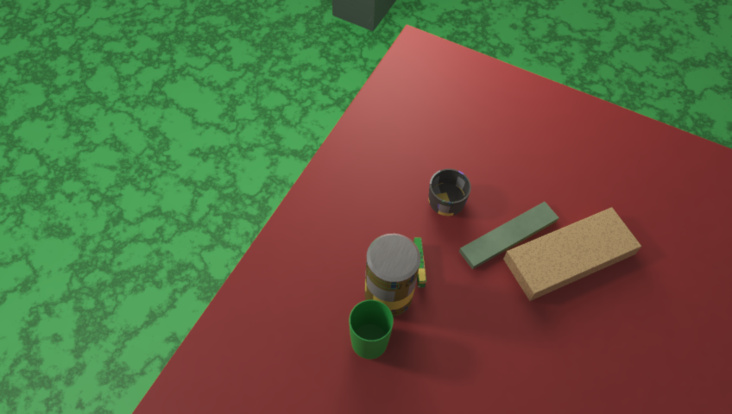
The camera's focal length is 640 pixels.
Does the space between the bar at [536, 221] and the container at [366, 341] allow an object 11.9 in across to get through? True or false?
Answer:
false
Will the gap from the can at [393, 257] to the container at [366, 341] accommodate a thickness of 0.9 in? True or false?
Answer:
false
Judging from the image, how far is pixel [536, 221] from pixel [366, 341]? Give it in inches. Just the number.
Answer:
13.1
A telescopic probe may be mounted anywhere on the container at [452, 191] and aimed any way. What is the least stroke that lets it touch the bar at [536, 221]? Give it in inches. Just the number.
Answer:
2.0
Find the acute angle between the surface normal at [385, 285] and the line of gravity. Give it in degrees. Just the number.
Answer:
90
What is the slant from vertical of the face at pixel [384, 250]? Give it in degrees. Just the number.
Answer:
90
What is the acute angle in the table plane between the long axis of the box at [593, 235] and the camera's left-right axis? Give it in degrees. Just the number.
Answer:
24
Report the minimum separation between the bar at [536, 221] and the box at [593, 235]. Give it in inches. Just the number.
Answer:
0.4
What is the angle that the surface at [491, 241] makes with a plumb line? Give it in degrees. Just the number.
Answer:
90
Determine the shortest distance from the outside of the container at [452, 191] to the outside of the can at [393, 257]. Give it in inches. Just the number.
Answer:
4.6
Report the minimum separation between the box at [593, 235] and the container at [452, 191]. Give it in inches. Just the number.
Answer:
3.7
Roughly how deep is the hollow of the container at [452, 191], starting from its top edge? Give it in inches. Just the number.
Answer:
1.3
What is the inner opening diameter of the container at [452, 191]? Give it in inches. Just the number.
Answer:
2.2
